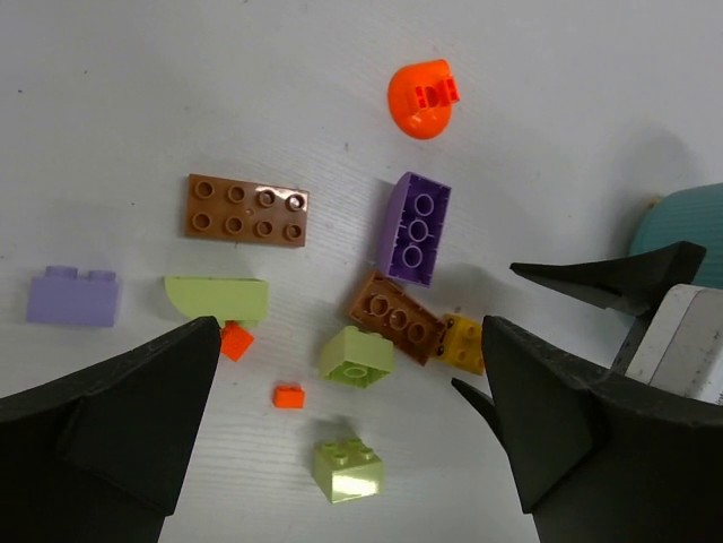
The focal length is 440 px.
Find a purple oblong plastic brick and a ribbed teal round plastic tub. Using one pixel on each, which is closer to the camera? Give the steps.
Purple oblong plastic brick: at (408, 248), depth ≈ 26.2 cm
Ribbed teal round plastic tub: at (689, 215), depth ≈ 32.2 cm
Depths: 26.2 < 32.2
Closer to the camera: purple oblong plastic brick
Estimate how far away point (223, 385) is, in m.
0.241
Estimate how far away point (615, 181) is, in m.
0.370
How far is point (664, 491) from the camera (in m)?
0.062
